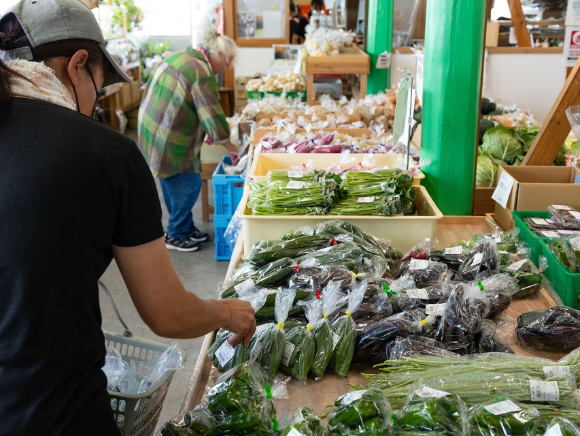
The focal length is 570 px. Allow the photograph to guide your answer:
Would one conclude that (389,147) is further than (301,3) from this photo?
No

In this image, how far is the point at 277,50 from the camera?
8550mm

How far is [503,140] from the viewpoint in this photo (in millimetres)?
3937

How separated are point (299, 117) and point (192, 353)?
204cm

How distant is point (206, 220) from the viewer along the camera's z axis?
5727mm

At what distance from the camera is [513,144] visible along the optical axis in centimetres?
392

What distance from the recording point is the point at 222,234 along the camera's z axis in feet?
15.3

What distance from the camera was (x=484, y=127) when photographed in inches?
174

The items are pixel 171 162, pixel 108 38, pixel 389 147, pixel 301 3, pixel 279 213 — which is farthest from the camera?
pixel 301 3

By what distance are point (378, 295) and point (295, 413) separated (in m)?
0.59

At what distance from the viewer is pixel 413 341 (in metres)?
1.57

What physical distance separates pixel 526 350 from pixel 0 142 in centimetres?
149

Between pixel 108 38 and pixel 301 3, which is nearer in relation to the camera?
pixel 108 38

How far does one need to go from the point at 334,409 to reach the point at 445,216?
178 centimetres

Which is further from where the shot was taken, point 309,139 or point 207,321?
point 309,139

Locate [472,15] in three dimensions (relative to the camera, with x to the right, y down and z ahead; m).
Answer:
(0.83, -0.92, 2.58)

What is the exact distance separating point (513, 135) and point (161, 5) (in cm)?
1058

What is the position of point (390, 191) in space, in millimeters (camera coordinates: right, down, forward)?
(426, -114, 2403)

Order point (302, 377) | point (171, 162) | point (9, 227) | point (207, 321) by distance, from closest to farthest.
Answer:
point (9, 227), point (207, 321), point (302, 377), point (171, 162)

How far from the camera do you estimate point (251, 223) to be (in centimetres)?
226

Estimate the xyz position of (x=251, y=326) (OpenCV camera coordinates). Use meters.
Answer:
(-0.10, 0.28, 1.46)

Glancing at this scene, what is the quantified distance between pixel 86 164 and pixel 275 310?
79cm

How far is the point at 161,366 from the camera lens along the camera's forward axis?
1.59 metres
